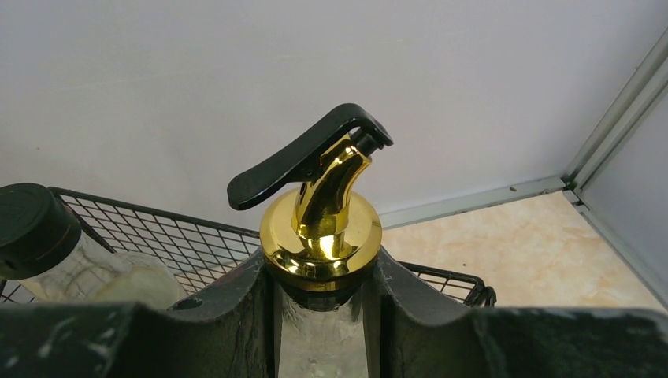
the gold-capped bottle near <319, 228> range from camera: 9.9 cm
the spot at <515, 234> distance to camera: 44.7 cm
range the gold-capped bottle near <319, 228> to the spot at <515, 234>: 42.8 cm
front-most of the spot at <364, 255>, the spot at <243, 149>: the spot at <364, 255>
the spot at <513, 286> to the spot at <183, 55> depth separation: 12.6 cm
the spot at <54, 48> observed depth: 24.8 cm
